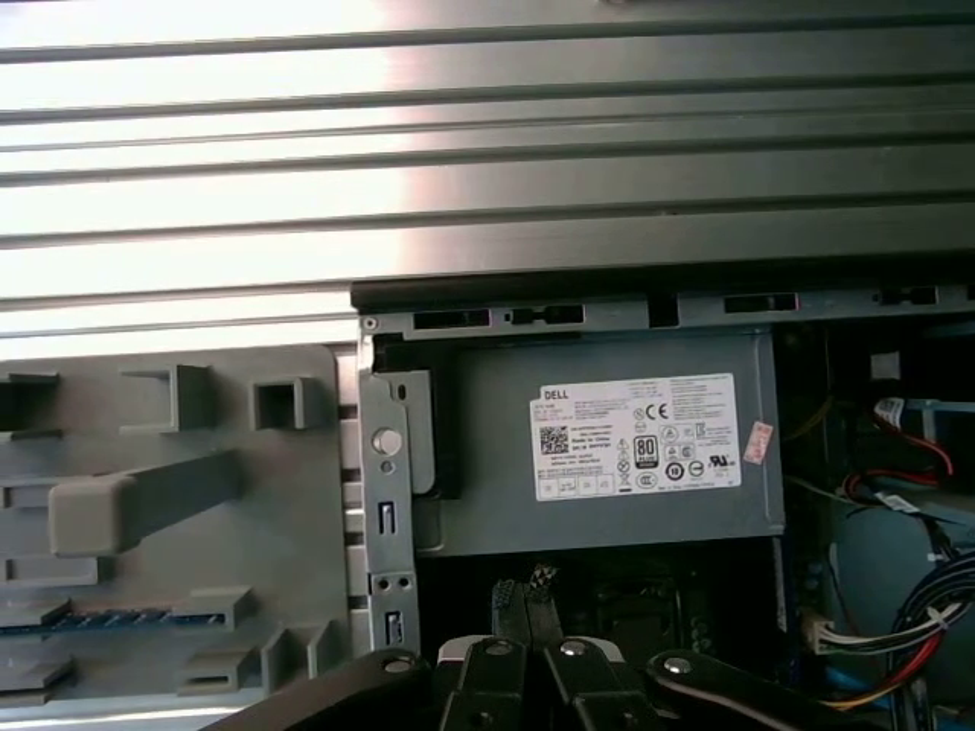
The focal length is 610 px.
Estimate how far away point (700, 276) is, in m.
0.214
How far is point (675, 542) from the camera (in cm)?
22.7
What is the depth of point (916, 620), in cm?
32.1
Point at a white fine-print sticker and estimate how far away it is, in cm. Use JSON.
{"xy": [651, 434], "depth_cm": 22.5}
